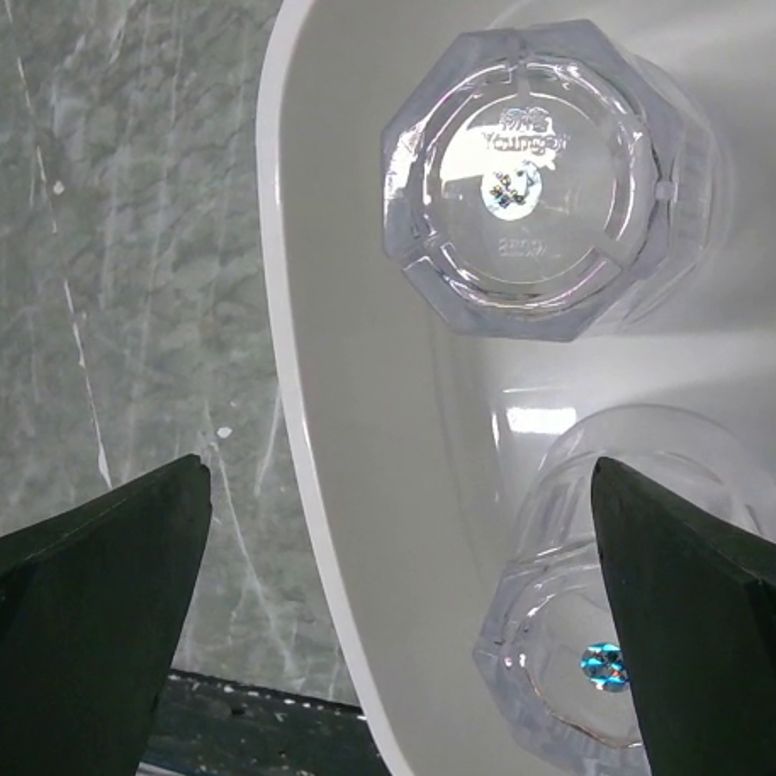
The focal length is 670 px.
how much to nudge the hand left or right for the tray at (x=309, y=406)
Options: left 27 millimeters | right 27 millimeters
left 27 millimeters
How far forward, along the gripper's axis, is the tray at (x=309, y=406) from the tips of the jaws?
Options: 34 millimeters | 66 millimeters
34 millimeters
